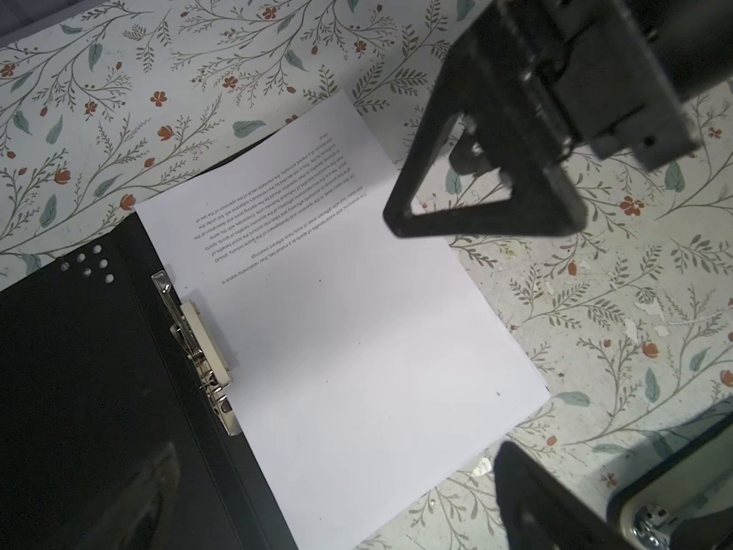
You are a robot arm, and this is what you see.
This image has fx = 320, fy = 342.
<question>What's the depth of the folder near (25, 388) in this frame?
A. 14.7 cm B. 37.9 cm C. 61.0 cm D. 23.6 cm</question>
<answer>D</answer>
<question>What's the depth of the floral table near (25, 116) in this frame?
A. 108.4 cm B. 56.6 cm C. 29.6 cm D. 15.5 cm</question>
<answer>C</answer>
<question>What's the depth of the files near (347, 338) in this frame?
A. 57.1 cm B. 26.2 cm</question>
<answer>B</answer>
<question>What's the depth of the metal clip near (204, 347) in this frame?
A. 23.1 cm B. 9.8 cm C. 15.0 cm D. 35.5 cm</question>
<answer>A</answer>
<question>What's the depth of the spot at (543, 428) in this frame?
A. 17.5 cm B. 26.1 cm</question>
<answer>B</answer>
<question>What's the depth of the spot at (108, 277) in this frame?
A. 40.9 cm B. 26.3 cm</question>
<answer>B</answer>
